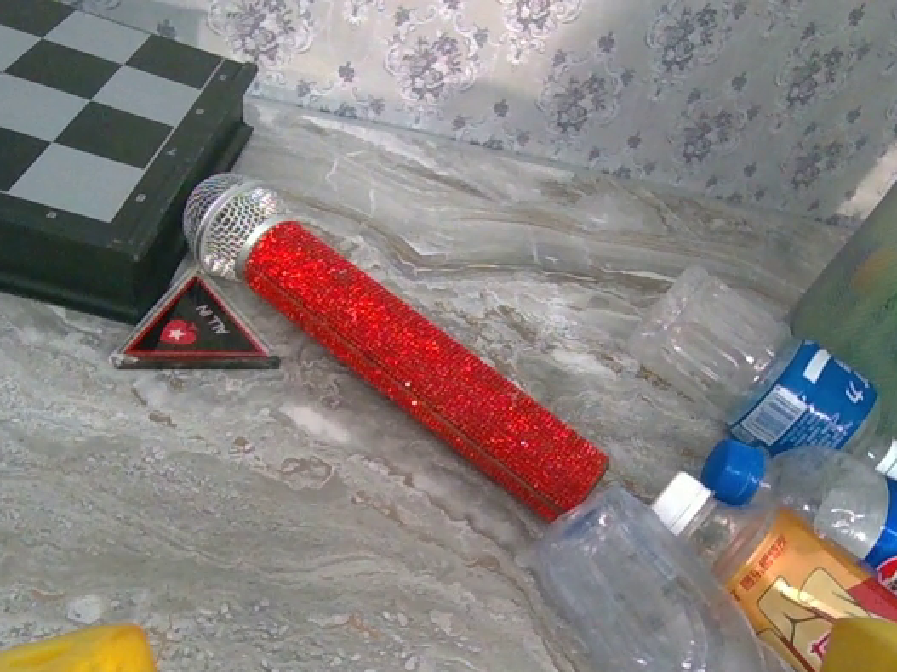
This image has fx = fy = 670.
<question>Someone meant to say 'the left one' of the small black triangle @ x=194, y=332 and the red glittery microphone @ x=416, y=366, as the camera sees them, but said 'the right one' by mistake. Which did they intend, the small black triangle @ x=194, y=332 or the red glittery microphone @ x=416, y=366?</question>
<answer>The small black triangle</answer>
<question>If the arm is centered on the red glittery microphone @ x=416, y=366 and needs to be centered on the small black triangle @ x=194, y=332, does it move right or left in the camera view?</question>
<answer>Left</answer>
